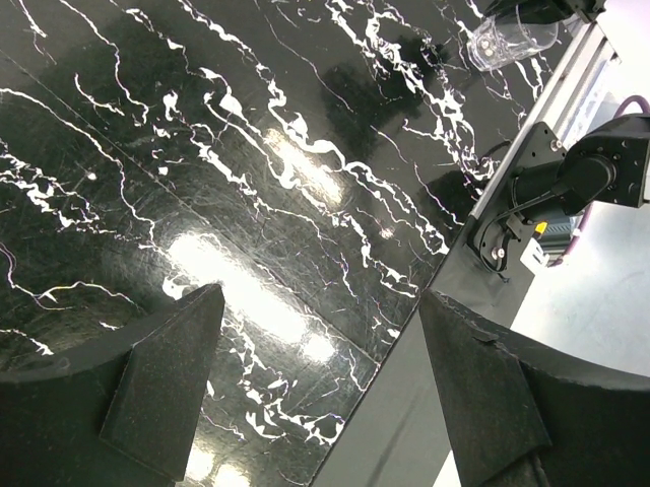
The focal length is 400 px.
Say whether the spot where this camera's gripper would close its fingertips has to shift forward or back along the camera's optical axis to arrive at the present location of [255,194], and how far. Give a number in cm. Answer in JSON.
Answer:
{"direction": "forward", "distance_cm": 18.5}

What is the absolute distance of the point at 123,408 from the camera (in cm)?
7.6

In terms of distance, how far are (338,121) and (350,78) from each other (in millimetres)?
46

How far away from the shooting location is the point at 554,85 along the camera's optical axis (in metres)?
0.510

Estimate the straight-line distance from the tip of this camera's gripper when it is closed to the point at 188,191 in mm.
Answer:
204

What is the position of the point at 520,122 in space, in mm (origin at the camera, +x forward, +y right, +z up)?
(479, 237, 153)

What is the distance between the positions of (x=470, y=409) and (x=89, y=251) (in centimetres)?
27.6

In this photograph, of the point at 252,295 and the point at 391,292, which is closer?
the point at 252,295

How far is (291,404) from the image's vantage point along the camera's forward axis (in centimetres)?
33.7

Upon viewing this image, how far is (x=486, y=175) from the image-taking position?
0.449 metres

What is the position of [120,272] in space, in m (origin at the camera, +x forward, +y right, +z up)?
(0.288, -0.151, -0.018)

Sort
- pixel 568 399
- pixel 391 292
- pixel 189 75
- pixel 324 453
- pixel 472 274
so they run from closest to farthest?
pixel 568 399 → pixel 189 75 → pixel 324 453 → pixel 391 292 → pixel 472 274

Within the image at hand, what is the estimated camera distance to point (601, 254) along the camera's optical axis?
531mm

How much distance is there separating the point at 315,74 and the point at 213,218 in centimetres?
16.5

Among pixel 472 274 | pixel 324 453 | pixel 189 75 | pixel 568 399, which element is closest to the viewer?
pixel 568 399

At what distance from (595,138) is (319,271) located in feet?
0.888

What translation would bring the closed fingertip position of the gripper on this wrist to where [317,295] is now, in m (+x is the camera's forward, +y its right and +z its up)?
(0.203, -0.006, -0.024)

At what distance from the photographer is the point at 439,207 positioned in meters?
0.417

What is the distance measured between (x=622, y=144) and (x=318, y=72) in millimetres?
270

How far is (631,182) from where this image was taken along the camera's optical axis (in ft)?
1.088

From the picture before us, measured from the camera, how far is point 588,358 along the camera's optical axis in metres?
0.504

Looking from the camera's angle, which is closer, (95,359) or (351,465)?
(95,359)

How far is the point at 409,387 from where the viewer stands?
1.262ft

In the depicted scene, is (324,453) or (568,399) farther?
(324,453)

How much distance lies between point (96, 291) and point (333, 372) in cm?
20.3

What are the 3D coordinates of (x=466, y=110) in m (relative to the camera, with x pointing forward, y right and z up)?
(0.442, 0.157, 0.154)

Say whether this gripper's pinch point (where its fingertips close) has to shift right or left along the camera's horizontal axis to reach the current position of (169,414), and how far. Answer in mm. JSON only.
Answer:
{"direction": "left", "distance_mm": 38}
